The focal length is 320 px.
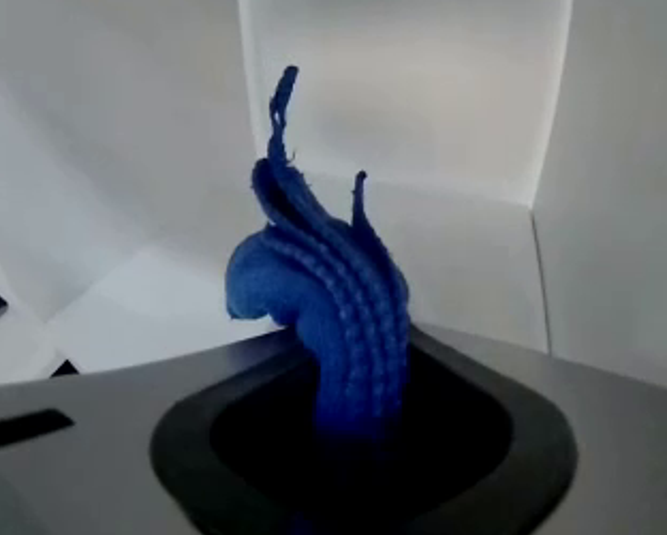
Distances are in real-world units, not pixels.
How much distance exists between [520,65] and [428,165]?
10.8cm

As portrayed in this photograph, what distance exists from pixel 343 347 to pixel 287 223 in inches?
1.61

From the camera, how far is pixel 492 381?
7.6 cm

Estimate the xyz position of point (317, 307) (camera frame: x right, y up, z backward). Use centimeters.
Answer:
(-0.5, -1.2, -9.8)

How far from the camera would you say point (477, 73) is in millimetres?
184

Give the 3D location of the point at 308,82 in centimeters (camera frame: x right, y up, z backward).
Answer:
(-2.4, 15.4, -24.3)

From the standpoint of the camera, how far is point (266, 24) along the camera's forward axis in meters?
0.219

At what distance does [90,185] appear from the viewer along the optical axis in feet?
0.568

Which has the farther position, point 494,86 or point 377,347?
point 494,86

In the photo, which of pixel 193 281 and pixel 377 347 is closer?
pixel 377 347

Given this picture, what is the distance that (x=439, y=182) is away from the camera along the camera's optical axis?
256mm

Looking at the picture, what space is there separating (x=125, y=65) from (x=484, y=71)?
24.2 cm

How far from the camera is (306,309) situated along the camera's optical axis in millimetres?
99

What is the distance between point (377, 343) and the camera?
9.7cm

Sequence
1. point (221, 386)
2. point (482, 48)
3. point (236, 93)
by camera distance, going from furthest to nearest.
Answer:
1. point (236, 93)
2. point (482, 48)
3. point (221, 386)

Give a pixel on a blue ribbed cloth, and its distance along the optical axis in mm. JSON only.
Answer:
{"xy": [328, 292], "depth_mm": 96}

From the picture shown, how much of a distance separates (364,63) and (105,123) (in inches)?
7.38

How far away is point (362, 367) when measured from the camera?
0.097m
